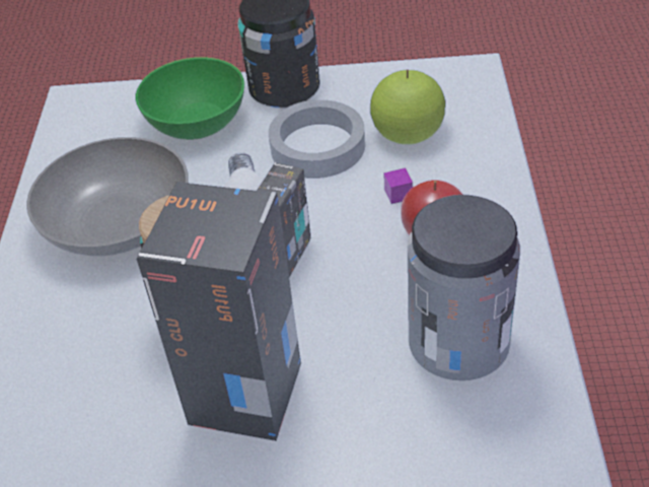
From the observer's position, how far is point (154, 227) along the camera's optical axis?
62.6cm

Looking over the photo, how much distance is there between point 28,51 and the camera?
2.41 metres

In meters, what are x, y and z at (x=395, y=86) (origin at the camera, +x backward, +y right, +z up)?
(-0.928, 0.071, 0.156)

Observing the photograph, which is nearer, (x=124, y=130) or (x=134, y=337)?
(x=134, y=337)

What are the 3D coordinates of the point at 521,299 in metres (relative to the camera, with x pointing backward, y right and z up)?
(-0.814, 0.171, -0.049)

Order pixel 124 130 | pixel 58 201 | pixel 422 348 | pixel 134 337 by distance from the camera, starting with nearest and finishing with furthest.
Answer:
pixel 422 348, pixel 134 337, pixel 58 201, pixel 124 130

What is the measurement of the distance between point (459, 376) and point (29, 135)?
165.2 centimetres

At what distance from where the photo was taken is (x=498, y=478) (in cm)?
69.4

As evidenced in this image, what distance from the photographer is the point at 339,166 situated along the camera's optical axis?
3.088ft

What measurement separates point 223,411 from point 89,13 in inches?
79.96

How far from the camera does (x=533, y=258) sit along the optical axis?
84.7 centimetres

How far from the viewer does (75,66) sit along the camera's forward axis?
7.677 ft

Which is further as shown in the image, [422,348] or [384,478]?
[422,348]

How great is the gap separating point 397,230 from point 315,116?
0.19 metres

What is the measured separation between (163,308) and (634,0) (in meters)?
2.04

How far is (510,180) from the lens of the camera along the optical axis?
0.92 meters

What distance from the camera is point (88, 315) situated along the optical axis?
0.84 m

